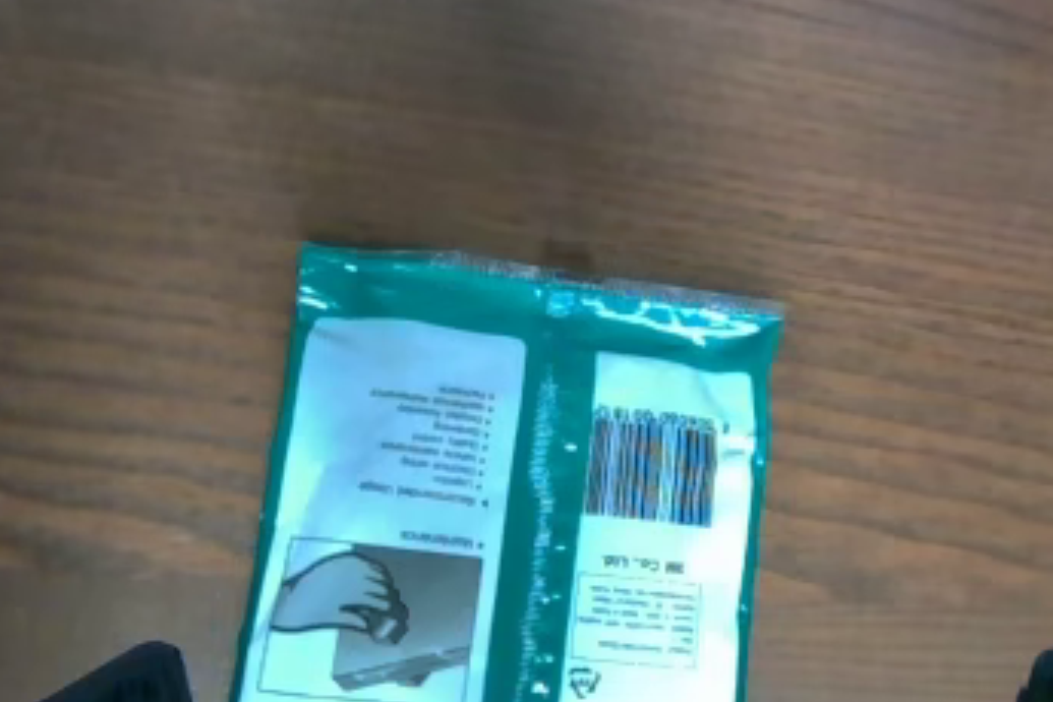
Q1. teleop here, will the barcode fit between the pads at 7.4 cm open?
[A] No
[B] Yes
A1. B

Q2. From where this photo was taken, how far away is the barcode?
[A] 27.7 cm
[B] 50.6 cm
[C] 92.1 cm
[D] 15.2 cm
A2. A

